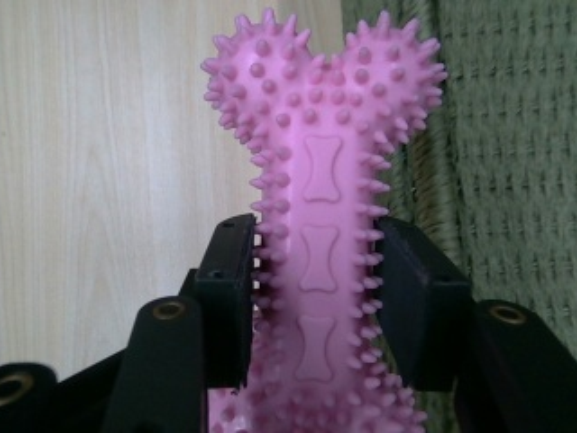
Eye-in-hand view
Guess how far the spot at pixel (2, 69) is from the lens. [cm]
26.0 cm
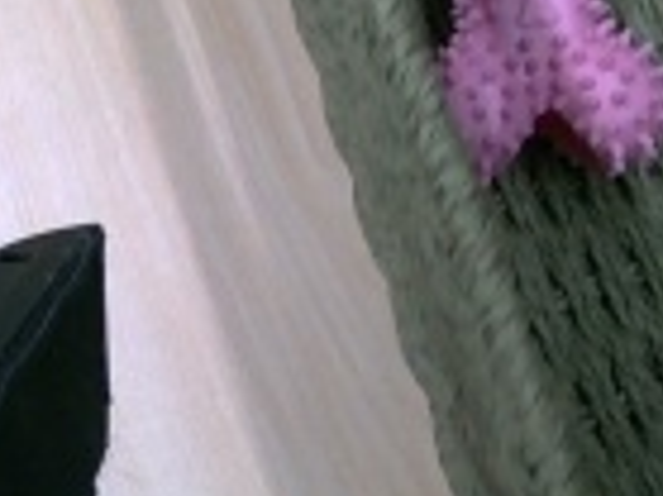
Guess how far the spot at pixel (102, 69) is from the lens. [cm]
25.8 cm
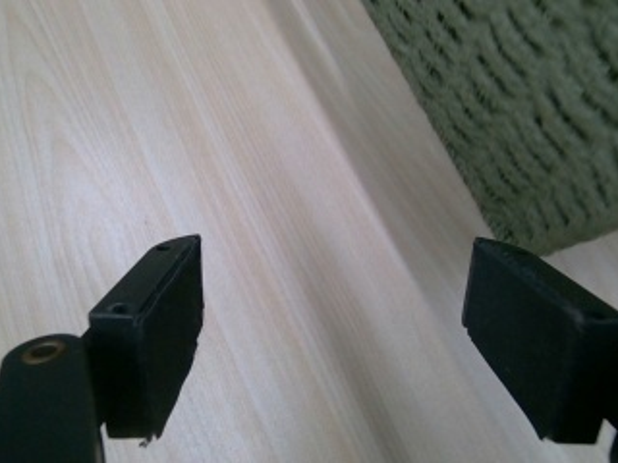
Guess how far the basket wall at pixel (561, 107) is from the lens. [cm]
12.1 cm
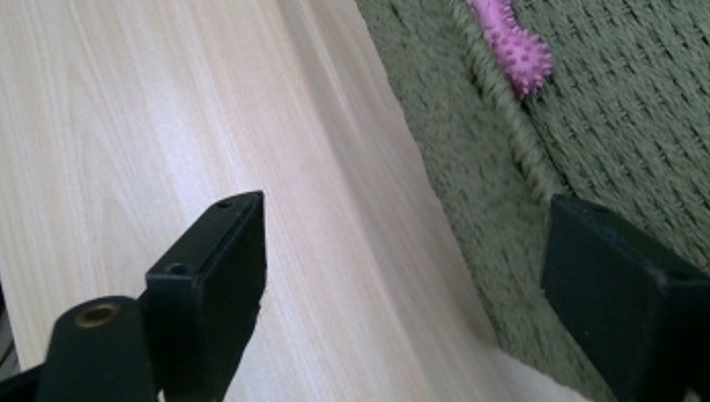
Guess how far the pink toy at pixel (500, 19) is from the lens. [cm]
20.6 cm
